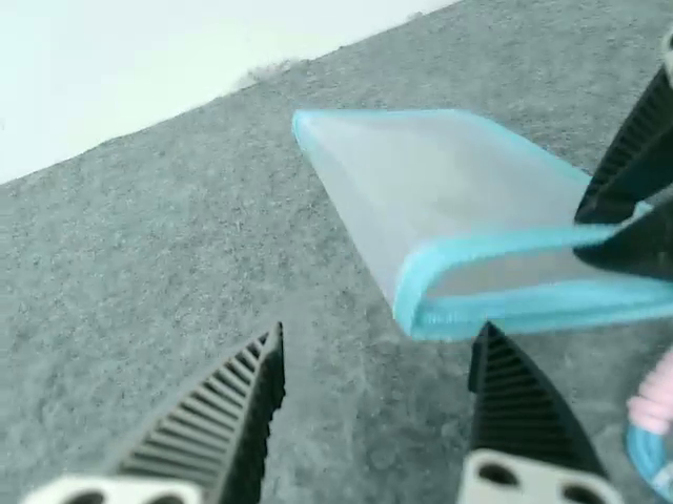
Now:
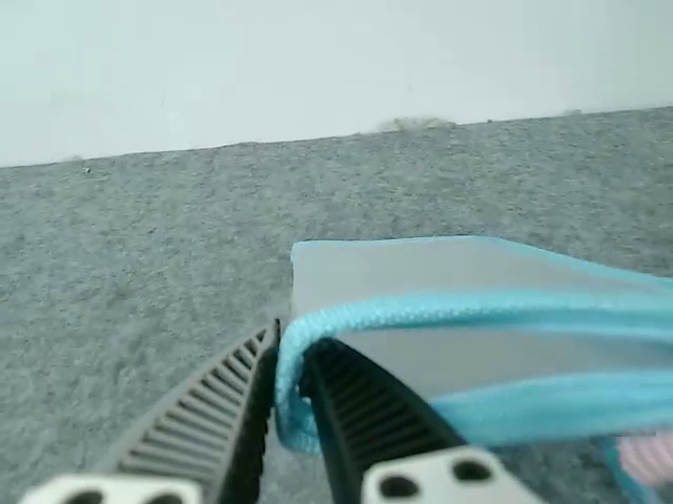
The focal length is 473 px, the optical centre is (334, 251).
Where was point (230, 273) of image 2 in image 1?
[126, 278]
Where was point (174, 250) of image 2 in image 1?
[64, 274]
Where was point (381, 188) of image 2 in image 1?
[252, 147]
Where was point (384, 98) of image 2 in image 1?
[229, 54]
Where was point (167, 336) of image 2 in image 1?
[81, 360]
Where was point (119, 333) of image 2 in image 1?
[32, 373]
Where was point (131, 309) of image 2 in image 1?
[38, 346]
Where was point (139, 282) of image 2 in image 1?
[38, 317]
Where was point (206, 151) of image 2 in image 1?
[71, 162]
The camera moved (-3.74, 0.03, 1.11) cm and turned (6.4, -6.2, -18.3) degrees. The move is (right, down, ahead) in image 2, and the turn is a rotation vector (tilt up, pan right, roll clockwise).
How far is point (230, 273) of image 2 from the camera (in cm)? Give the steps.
Same point in image 1: (126, 278)
Lens distortion: small
With the camera's turn undone = (126, 278) rotated by (-6.4, 6.2, 18.3) degrees = (177, 272)
Shift in x = 177 − 230 = -53 px
Pixels from centre = 177 − 334 = -157 px
Depth = (focal length × move right − pixels from centre × move ahead) / shift = (473 × (-3.74) − (-157) × 1.11) / (-53) = (-1769.02 − (-174.27)) / (-53) = -1594.75 / (-53) = 30.1 cm
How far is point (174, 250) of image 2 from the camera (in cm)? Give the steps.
Same point in image 1: (64, 274)
Lens distortion: small
With the camera's turn undone = (64, 274) rotated by (-6.4, 6.2, 18.3) degrees = (125, 250)
Shift in x = 125 − 174 = -49 px
Pixels from centre = 125 − 334 = -209 px
Depth = (focal length × move right − pixels from centre × move ahead) / shift = (473 × (-3.74) − (-209) × 1.11) / (-49) = (-1769.02 − (-231.99)) / (-49) = -1537.03 / (-49) = 31.4 cm
